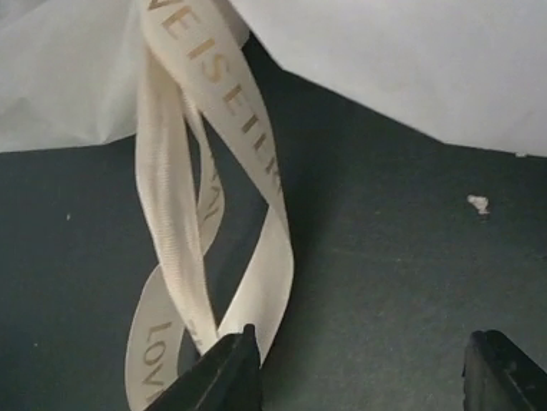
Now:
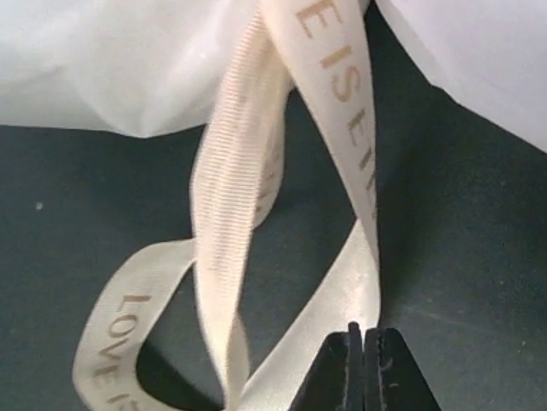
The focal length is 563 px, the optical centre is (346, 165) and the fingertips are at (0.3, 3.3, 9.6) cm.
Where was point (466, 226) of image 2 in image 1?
[355, 178]
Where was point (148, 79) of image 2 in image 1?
[92, 98]
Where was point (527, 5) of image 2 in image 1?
out of view
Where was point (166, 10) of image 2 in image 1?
[91, 42]
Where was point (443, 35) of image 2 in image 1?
[271, 18]
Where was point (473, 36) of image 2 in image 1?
[288, 15]
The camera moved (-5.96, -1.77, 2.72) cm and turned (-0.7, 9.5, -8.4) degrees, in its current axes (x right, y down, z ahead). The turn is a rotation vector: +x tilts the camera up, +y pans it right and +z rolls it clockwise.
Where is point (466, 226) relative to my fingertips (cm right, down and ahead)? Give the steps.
In image 1: (355, 178)
Lens distortion: small
With the camera's turn undone = (355, 178) rotated by (0.7, -9.5, 8.4) degrees = (260, 166)
Disparity in x = 260 - 466 = -206 px
Pixels from centre = 260 - 346 = -86 px
Depth = (focal length * move right - pixels from centre * move ahead) / disparity = (563 * (-5.96) - (-86) * 2.72) / (-206) = (-3355.48 - (-233.92)) / (-206) = -3121.56 / (-206) = 15.2 cm
Right of the camera = (x - centre x) * depth / focal length = (466 - 346) * 15.2 / 563 = 3.2 cm
Down from the camera = (y - centre y) * depth / focal length = (226 - 165) * 15.2 / 563 = 1.6 cm
From the fingertips = (right, down, depth) - fingertips = (3.2, 1.6, 15.2) - (0.3, 3.3, 9.6) = (2.9, -1.7, 5.6) cm
Would the fingertips close on that exact spot? no
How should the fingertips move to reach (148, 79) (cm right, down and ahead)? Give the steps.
In image 1: (92, 98)
Lens distortion: small
With the camera's turn undone = (92, 98) rotated by (0.7, -9.5, 8.4) degrees = (-16, 37)
Disparity in x = -16 - 148 = -164 px
Pixels from centre = -16 - 346 = -362 px
Depth = (focal length * move right - pixels from centre * move ahead) / disparity = (563 * (-5.96) - (-362) * 2.72) / (-164) = (-3355.48 - (-984.64)) / (-164) = -2370.84 / (-164) = 14.5 cm
Right of the camera = (x - centre x) * depth / focal length = (148 - 346) * 14.5 / 563 = -5.1 cm
Down from the camera = (y - centre y) * depth / focal length = (79 - 165) * 14.5 / 563 = -2.2 cm
From the fingertips = (right, down, depth) - fingertips = (-5.1, -2.2, 14.5) - (0.3, 3.3, 9.6) = (-5.4, -5.5, 4.9) cm
Would the fingertips close on that exact spot? no
